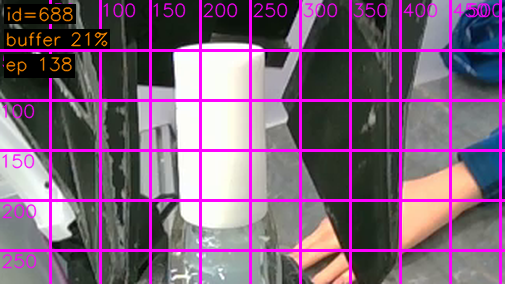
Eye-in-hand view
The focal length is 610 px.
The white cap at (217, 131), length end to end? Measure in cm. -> 3.2
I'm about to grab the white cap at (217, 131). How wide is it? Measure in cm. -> 1.5
